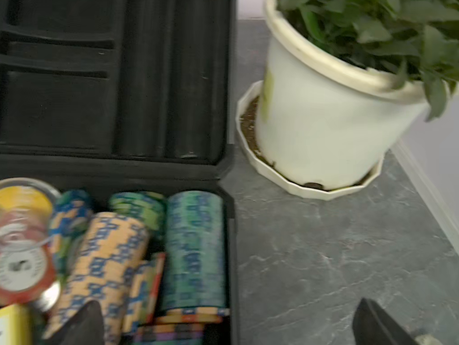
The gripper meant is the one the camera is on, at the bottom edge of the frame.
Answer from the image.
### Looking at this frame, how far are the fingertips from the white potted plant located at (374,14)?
6.8 in.

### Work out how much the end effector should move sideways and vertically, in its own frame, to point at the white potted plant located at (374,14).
Right 3.4 in / up 2.9 in.

